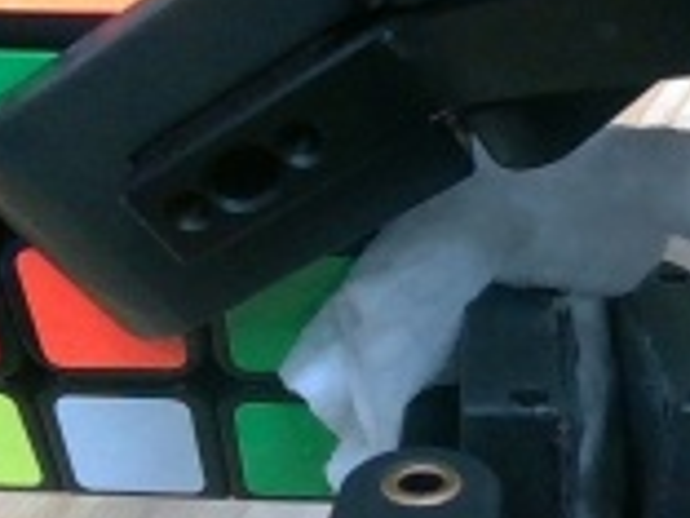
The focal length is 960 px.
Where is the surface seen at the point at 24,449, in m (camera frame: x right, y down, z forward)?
(-0.034, 0.021, 0.109)

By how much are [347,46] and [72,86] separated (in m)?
0.018

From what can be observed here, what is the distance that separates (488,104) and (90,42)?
0.025 metres

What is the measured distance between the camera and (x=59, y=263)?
70 millimetres

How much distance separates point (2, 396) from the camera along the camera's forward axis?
0.104 metres

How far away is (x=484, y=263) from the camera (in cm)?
10.7

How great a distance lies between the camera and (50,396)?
10.3 centimetres

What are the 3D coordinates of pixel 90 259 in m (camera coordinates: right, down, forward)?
(-0.017, 0.000, 0.067)

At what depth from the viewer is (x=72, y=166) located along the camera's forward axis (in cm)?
6.3

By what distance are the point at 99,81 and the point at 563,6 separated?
2.9 centimetres

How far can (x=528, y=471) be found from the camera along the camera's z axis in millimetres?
87

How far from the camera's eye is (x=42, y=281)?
0.079 m

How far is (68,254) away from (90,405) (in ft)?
0.128

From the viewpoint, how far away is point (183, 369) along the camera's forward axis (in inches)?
3.88

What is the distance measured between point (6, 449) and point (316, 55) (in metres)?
0.071

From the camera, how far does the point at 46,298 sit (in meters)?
0.080

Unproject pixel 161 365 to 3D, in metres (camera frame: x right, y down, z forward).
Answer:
(-0.017, 0.010, 0.095)
